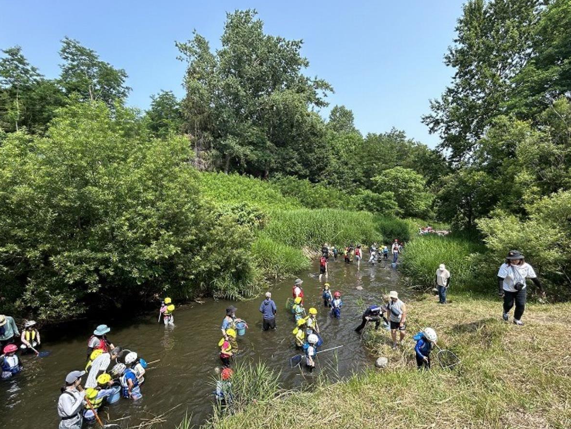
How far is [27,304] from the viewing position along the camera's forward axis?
34.9 feet

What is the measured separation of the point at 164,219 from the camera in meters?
12.7

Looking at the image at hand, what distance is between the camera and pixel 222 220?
1532 centimetres

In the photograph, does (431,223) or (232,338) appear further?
(431,223)

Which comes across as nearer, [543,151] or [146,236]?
[146,236]

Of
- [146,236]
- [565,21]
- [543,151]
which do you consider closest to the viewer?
[146,236]

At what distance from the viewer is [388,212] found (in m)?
38.0

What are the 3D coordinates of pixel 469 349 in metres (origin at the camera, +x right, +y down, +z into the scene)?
(4.85, 3.57, 7.59)

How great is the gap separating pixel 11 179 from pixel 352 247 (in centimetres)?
2169

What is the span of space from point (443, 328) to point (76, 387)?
10.1m

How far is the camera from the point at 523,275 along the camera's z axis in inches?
293

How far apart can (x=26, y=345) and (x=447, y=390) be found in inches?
487

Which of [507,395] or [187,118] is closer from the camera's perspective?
[507,395]

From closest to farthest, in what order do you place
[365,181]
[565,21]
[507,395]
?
[507,395]
[565,21]
[365,181]

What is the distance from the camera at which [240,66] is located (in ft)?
133

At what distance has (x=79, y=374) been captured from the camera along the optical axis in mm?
6207

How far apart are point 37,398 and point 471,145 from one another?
93.8 feet

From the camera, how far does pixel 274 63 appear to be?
135ft

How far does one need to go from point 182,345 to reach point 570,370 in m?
10.8

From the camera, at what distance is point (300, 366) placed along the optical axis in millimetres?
9233

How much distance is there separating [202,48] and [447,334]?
45.0 metres

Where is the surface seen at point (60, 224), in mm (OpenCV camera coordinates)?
(-7739, 359, 10694)

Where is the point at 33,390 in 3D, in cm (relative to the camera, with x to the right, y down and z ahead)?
(-685, 481, 835)
